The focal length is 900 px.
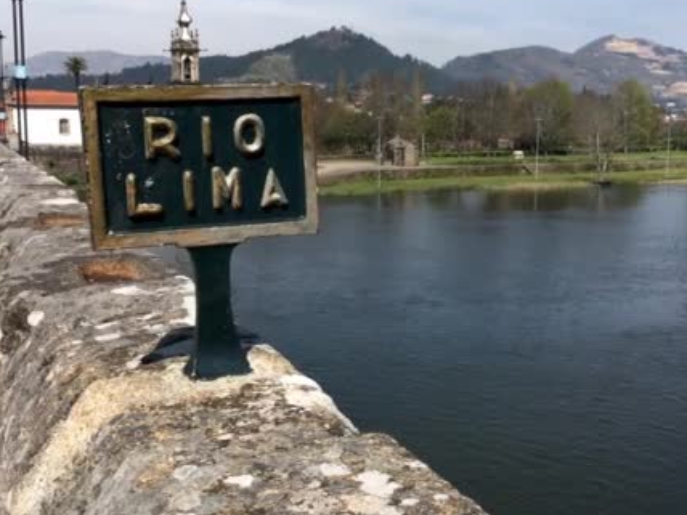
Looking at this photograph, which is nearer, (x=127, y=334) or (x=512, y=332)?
(x=127, y=334)

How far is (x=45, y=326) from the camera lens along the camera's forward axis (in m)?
4.72

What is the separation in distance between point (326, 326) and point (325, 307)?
2406 millimetres

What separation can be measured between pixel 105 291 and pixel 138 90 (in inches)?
73.1

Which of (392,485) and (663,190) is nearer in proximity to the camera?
(392,485)

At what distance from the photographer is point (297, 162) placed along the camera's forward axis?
3.83 meters

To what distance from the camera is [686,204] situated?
60.5m

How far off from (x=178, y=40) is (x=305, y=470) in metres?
2.22

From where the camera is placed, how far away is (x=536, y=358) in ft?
68.9

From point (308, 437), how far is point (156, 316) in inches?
72.8

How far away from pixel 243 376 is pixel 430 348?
1814cm

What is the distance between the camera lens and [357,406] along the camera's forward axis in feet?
58.2

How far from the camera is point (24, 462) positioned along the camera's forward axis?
143 inches

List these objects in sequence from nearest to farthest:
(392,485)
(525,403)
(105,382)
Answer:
(392,485)
(105,382)
(525,403)

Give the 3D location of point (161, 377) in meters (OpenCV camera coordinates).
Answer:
(-0.74, 0.49, 3.66)

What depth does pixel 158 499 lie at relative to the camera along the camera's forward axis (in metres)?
2.66

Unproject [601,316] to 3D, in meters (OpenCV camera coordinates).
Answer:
(7.11, 1.64, 24.78)

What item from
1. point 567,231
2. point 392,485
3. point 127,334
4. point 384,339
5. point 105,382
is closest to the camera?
point 392,485

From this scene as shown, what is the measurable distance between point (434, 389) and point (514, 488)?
170 inches

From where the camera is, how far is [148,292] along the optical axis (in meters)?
5.09

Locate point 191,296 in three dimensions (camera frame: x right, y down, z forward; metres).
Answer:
(-0.85, 0.22, 5.05)

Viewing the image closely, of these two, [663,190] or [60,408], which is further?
[663,190]

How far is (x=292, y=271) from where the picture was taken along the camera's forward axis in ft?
105
